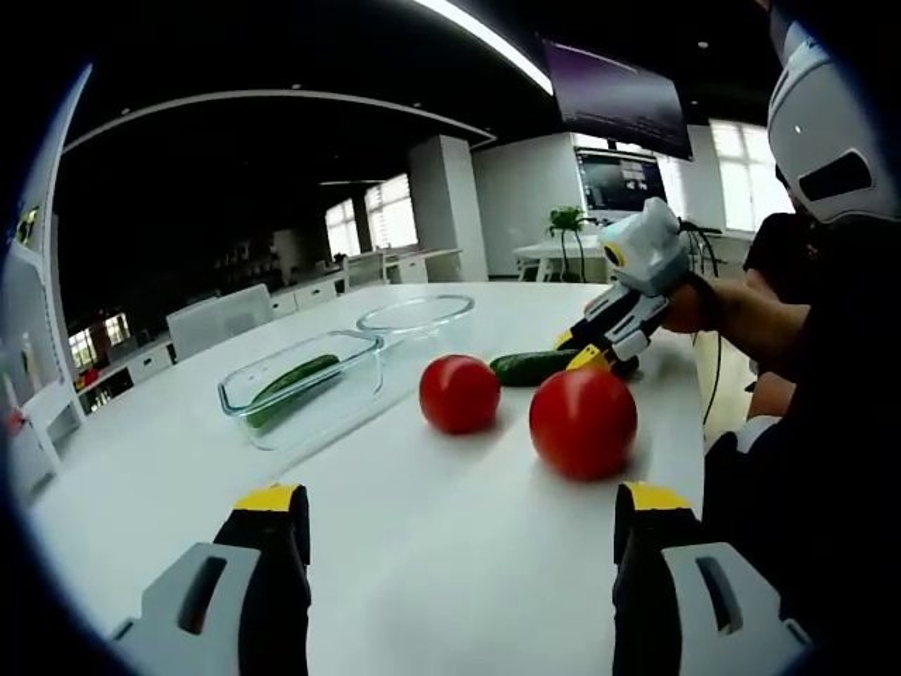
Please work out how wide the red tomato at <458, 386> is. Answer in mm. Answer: About 64 millimeters.
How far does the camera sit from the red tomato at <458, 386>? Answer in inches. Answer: About 8.9 inches.
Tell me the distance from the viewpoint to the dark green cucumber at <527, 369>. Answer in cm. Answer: About 30.0 centimeters.
